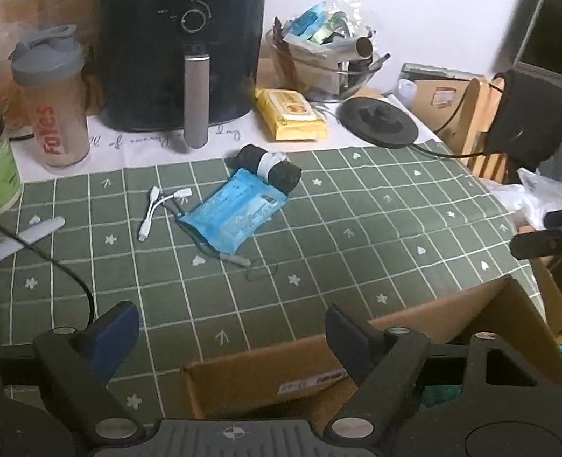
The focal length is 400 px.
1. Check whether the camera can see a black roll.
Yes
2. 12 inches — is the surface at [554, 321] closer than that to the camera?
No
3. Range to the surface at [158, 113]? Round it. Say it as you would aloud.
Twenty-two inches
4. If you measured straight from the surface at [365, 382] to the blue soft packet at [231, 214] with a ruler, what would you get? Round it. Say it as you would aloud. If it isn't there, say "can't see it".
Sixteen inches
5. Locate a yellow packet with one point. If it isn't there, say "can't see it".
[290, 115]
